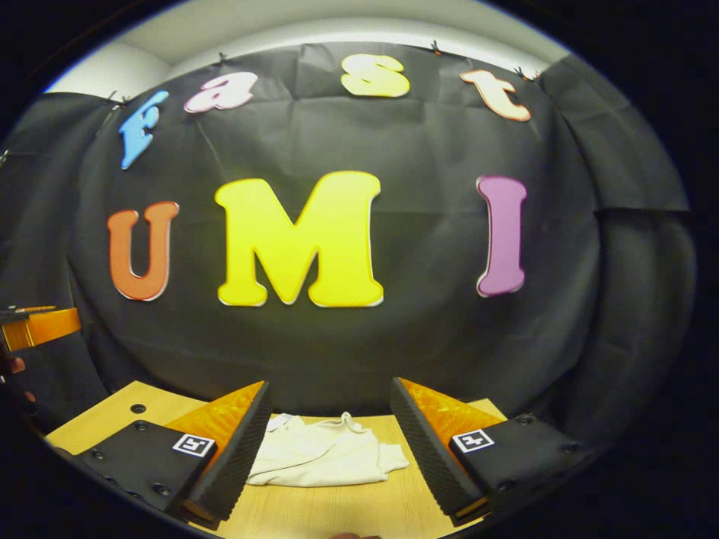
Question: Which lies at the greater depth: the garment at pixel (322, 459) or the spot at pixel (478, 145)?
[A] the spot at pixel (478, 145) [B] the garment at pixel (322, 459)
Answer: A

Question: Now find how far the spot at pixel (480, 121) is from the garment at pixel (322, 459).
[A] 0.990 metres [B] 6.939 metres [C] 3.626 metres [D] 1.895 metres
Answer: A

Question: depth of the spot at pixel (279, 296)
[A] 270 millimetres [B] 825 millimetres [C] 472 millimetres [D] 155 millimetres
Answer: C

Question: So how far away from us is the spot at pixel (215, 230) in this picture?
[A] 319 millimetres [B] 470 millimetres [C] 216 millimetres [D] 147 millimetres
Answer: B

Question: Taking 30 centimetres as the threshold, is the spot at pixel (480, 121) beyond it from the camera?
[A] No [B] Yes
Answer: B

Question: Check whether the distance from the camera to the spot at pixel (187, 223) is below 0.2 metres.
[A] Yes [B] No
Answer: B

